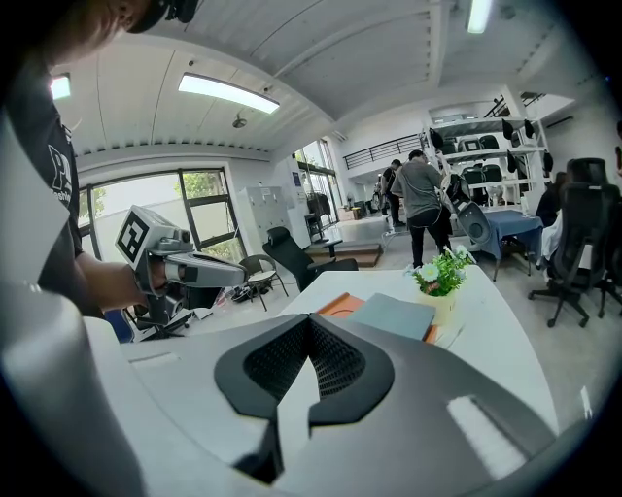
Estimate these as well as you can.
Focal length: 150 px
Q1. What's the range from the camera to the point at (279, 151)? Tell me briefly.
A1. About 324 cm.

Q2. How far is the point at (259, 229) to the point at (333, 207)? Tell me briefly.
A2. They're about 350 cm apart.

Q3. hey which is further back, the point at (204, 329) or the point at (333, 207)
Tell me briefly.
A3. My answer is the point at (333, 207).

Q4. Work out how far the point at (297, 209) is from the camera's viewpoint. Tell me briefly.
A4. Somewhere near 370 cm.

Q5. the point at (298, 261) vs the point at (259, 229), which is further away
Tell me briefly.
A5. It's the point at (259, 229).

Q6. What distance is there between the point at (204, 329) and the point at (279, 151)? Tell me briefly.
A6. ~389 cm

